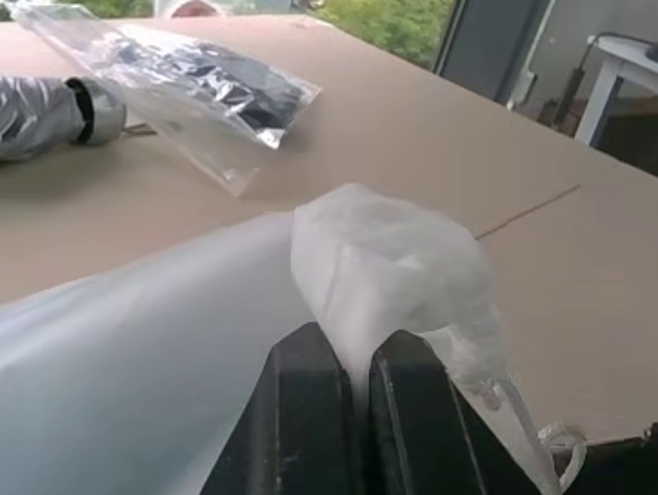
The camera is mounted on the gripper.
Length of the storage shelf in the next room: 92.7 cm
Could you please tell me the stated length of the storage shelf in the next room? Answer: The storage shelf in the next room is 92.7 cm long.
Find the distance between the bunched fabric at (393, 270) and pixel (520, 230). Answer: 39.7 cm
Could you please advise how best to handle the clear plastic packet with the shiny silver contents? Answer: Lift it gently by an edge.
What depth would a depth sensor at the camera report for pixel (417, 353)? Answer: 7.8 cm
depth from camera for pixel (313, 454) Answer: 6.5 cm
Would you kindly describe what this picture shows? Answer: A dark two-jawed gripper works over a pale brown tabletop with translucent white material, a clear and silver packet and a silver-wrapped object on it, with greenery and a white piece of furniture in the background.
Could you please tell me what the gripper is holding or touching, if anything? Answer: The gripper is pinching a bunched piece of thin white material.
